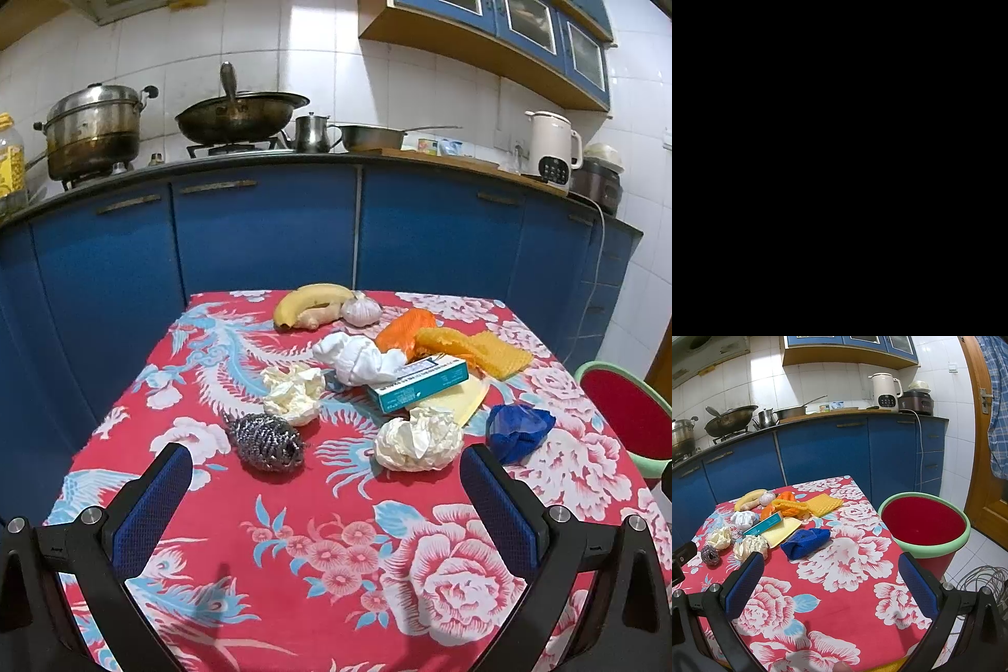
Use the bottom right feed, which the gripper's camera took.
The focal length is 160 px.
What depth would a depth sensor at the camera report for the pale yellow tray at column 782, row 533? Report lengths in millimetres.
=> 302 millimeters
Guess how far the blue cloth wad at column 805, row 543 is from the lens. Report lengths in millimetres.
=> 252 millimeters
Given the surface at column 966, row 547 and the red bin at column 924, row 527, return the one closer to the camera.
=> the red bin at column 924, row 527
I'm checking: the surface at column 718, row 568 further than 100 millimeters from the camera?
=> yep
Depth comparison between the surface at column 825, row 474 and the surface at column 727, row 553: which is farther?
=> the surface at column 825, row 474
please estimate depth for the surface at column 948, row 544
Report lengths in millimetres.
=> 241 millimeters
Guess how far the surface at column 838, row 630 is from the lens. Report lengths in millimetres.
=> 146 millimeters
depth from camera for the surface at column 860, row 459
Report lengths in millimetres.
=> 824 millimeters
